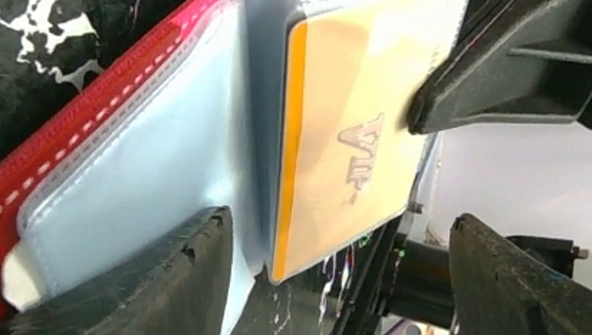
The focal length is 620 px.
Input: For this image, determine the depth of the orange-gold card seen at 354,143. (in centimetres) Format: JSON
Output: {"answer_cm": 16.0}
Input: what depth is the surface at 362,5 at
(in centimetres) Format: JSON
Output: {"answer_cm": 13.1}
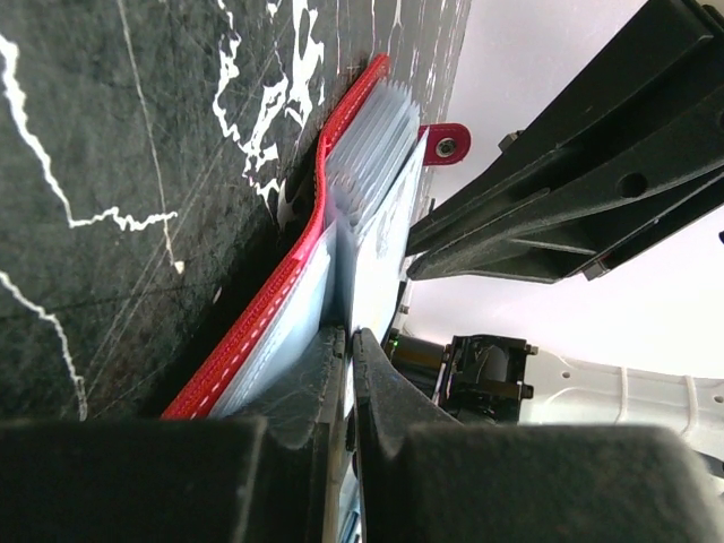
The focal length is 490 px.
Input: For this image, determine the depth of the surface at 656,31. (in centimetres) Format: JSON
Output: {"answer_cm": 16.6}
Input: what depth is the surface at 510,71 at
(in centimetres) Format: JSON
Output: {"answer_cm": 57.2}
